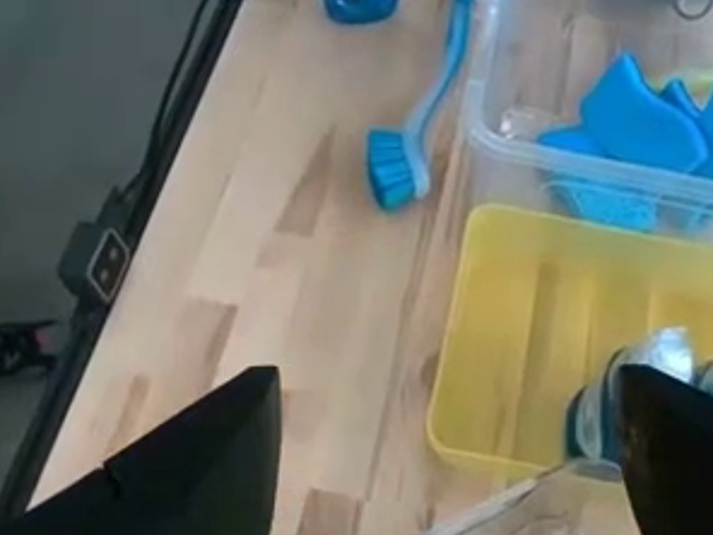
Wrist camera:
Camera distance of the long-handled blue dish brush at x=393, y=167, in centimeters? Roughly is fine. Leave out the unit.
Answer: 63
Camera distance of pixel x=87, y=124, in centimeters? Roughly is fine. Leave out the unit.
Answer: 174
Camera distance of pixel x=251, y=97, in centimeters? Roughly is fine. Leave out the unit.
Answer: 70
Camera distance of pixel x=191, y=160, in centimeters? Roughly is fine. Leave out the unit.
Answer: 67
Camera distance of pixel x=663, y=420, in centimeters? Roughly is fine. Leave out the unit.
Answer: 9
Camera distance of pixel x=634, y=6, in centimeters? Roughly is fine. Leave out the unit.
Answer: 58
